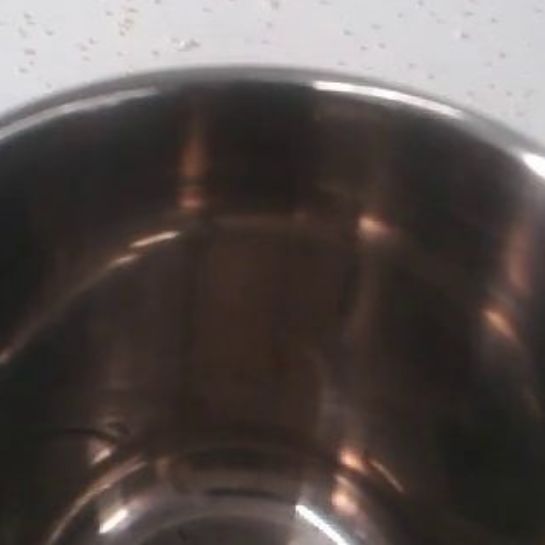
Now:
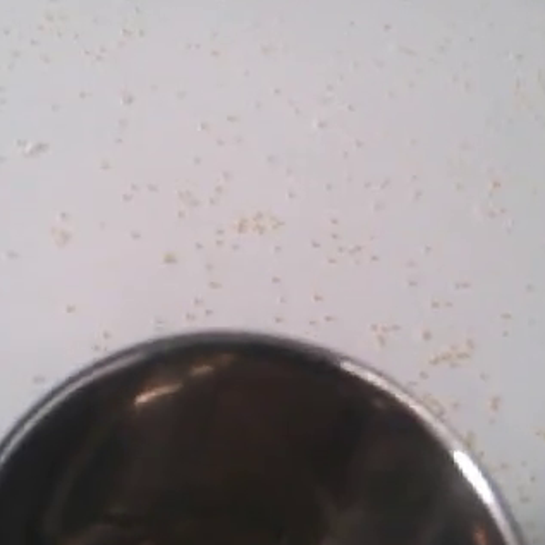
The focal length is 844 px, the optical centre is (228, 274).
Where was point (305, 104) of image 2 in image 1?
[447, 13]
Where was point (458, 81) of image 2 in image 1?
out of view
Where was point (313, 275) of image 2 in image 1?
hidden
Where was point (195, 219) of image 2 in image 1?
hidden
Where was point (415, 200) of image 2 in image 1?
out of view
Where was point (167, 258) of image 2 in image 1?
hidden
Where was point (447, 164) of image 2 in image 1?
out of view
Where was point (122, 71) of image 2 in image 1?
out of view
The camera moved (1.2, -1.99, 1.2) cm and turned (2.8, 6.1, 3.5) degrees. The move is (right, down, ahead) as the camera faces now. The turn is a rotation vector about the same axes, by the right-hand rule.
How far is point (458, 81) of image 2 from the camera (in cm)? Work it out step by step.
Match in image 1: out of view, so can't triangulate
Depth ≈ 31.4 cm
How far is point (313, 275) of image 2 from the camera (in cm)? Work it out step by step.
Match in image 1: hidden, so can't triangulate
Depth ≈ 23.5 cm
